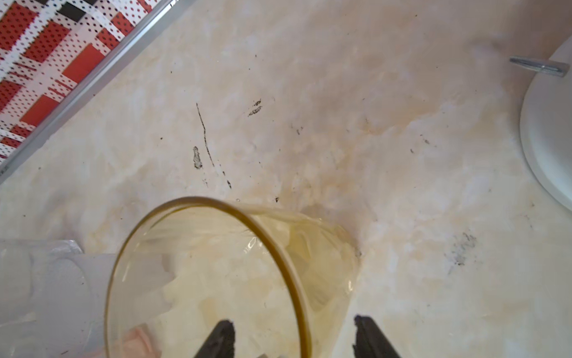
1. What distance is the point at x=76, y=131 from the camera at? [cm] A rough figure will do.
37 cm
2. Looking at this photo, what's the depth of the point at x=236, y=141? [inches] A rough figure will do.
10 in
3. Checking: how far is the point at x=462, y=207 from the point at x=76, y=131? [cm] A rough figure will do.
44 cm
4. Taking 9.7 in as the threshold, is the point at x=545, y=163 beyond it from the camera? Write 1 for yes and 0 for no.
0
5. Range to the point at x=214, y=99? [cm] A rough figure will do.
28 cm
